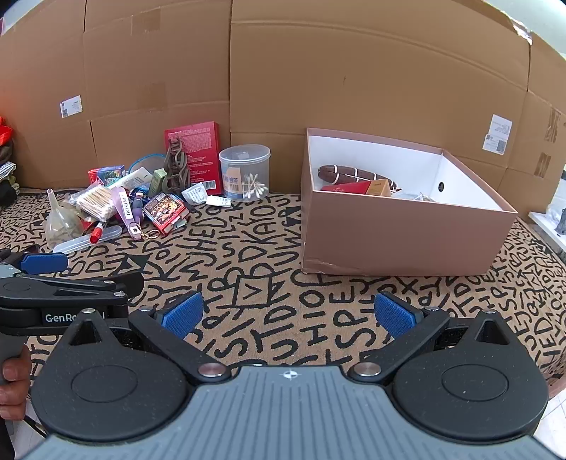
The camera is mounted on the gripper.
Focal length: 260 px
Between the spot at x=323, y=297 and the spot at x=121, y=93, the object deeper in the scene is the spot at x=121, y=93.
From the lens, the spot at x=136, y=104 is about 432 millimeters away.
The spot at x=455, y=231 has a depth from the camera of 285 millimeters.
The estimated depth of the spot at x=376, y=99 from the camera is 437 millimeters.
